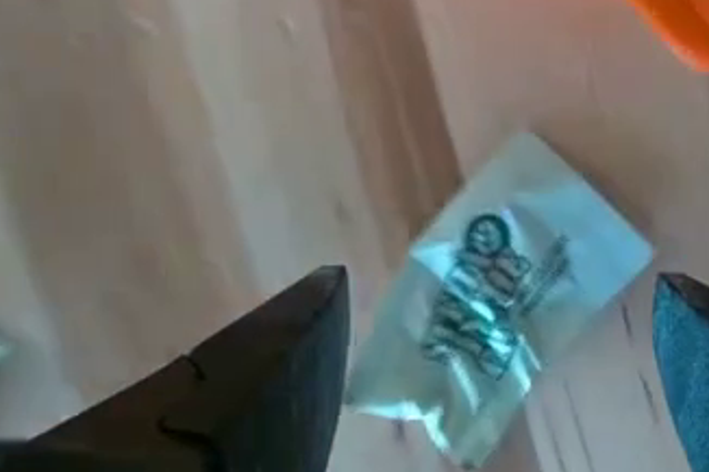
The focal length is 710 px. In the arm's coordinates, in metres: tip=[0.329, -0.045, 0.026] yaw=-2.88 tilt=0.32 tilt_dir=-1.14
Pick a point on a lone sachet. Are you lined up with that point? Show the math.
Lone sachet: at (488, 323)
Where the gripper would land: (509, 282)
Offset right in the picture ≈ -0.004 m
Offset up in the picture ≈ -0.008 m
Picture right, in the arm's axes = (cos(yaw), sin(yaw)) = (cos(-2.88), sin(-2.88)) = (-0.966, -0.259)
Picture up, in the arm's axes = (-sin(yaw), cos(yaw)) = (0.259, -0.966)
Move = offset right · picture right + offset up · picture up = -0.004 · (-0.966, -0.259) + (-0.008) · (0.259, -0.966) = (0.002, 0.009) m
Target = tip + move = (0.329, -0.045) + (0.002, 0.009) = (0.331, -0.036) m
Length of the move = √(0.002² + 0.009²) = 0.009 m
Lined up (within 0.02 m)? 0.009 < 0.02, so yes
